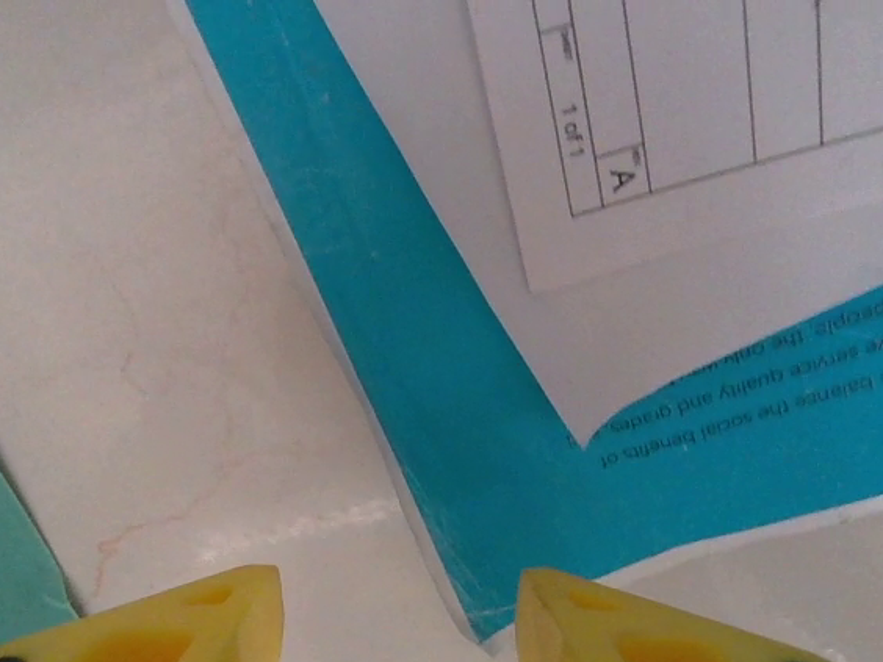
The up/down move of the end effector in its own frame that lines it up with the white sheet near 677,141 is 6.2 centimetres up.
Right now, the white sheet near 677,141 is 8.2 centimetres from the gripper tips.
